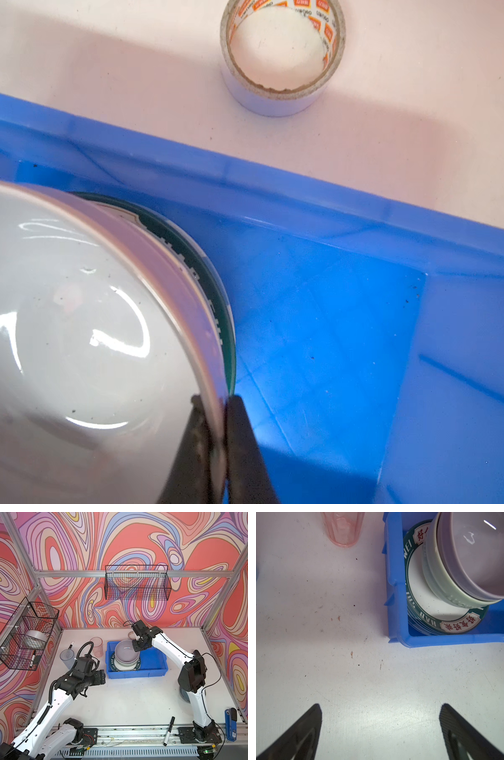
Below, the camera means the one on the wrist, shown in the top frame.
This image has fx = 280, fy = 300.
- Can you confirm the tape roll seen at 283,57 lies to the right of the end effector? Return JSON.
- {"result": true}
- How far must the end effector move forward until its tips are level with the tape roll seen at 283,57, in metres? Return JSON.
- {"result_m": 0.202}
